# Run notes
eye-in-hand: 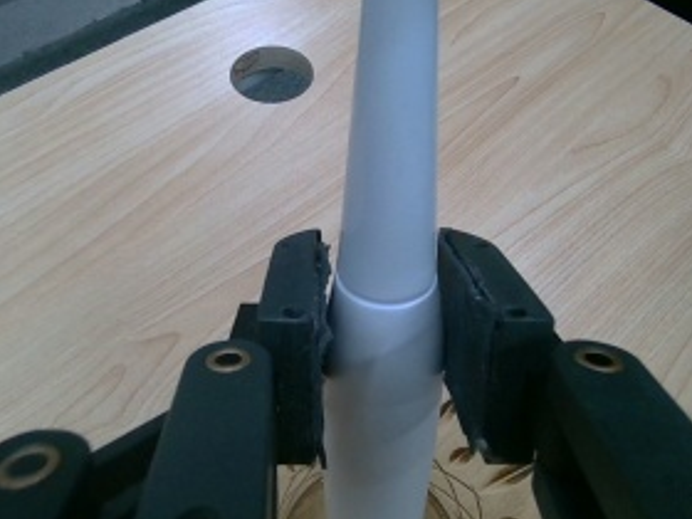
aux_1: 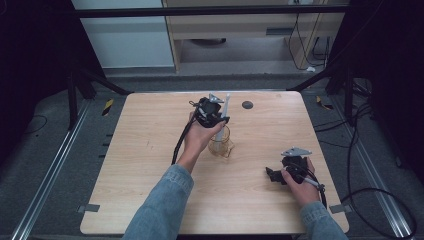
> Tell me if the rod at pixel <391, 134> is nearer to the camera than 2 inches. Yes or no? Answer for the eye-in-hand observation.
No.
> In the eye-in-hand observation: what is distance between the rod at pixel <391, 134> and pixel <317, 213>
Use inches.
Straight line: 7.1 inches.
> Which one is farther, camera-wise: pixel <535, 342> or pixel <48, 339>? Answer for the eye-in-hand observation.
That's pixel <48, 339>.
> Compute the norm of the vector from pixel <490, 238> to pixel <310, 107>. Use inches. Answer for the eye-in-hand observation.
Roughly 4.9 inches.
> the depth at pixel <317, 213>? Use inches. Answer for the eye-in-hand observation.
Approximately 10.5 inches.
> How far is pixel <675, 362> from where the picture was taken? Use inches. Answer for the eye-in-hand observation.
Close to 9.4 inches.
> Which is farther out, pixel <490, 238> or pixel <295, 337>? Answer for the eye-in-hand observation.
Pixel <490, 238> sits farther back.
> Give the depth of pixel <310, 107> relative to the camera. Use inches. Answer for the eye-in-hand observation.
Approximately 12.0 inches.
